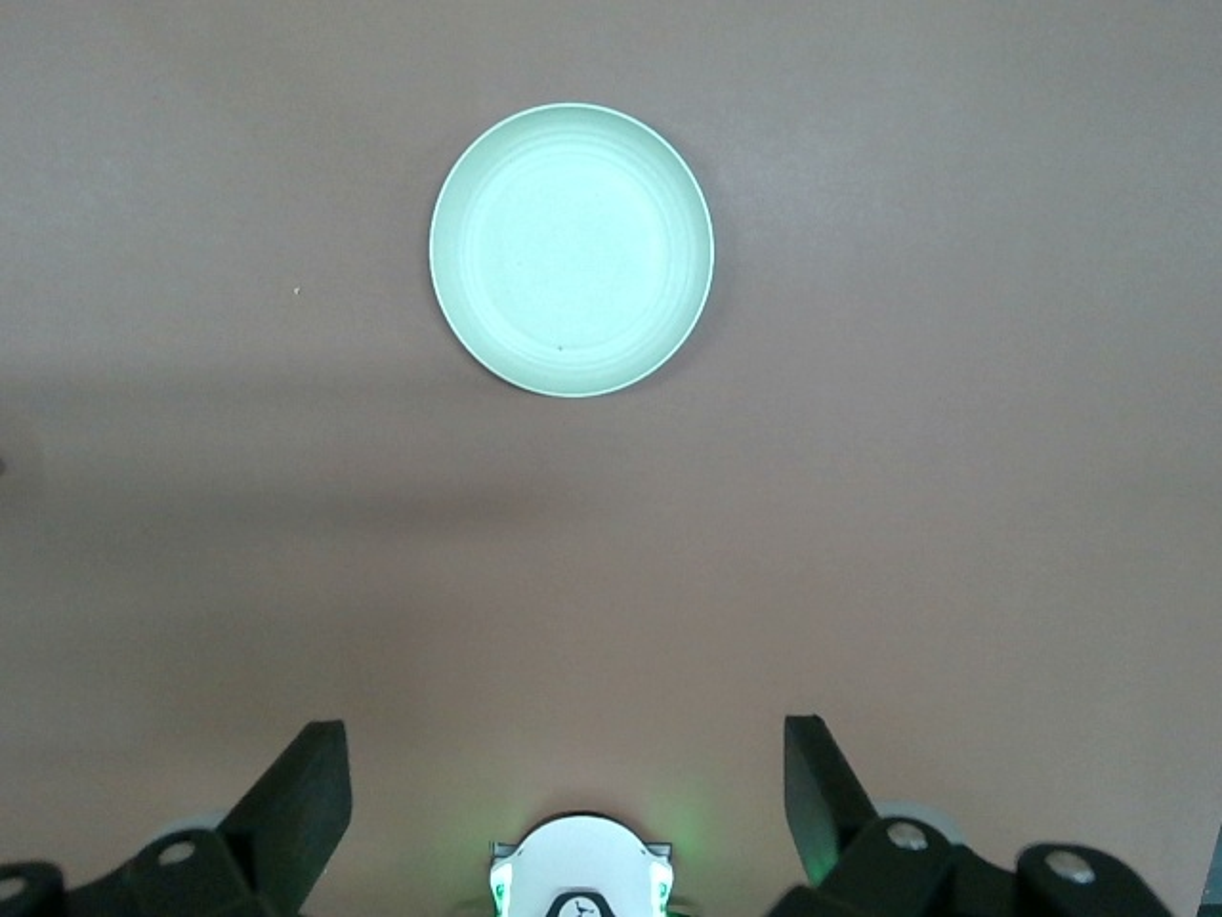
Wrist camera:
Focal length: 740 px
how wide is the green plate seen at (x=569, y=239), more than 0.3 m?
No
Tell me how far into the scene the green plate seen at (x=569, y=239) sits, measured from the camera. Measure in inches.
Approximately 23.7 in
